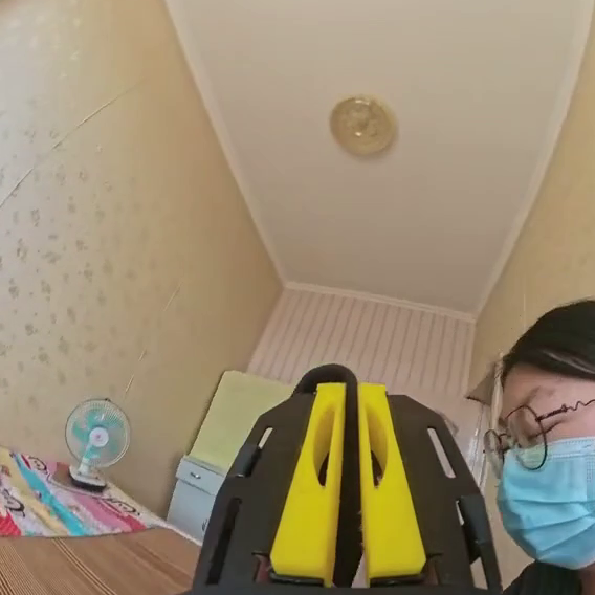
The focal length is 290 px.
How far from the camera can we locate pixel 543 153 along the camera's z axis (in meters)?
1.592

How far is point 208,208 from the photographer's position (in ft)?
8.845

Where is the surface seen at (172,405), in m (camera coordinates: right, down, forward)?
(-1.173, 0.902, 2.475)

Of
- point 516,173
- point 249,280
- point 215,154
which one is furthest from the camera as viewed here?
point 249,280

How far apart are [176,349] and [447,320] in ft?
9.808

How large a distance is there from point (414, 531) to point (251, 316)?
349.4cm

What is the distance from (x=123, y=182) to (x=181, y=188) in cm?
55.3

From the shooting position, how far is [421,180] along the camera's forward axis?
7.505 ft

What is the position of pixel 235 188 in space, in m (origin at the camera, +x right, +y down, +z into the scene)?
(-0.635, -1.107, 2.953)

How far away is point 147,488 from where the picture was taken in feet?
6.877

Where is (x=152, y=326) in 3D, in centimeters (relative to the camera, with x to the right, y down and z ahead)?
(-116.9, 16.9, 227.8)

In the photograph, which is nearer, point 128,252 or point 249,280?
point 128,252

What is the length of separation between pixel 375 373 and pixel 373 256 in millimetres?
1275

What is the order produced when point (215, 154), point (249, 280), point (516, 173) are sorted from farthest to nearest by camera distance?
1. point (249, 280)
2. point (215, 154)
3. point (516, 173)

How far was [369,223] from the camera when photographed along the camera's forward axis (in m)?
2.847

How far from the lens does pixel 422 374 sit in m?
2.933

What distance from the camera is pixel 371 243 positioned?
303.0cm

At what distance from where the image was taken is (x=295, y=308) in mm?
3831

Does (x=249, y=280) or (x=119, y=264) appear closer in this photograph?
(x=119, y=264)

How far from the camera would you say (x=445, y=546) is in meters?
0.044

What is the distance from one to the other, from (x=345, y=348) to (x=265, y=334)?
1.012 metres

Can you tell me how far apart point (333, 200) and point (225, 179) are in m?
1.038

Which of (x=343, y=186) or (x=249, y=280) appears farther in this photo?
(x=249, y=280)
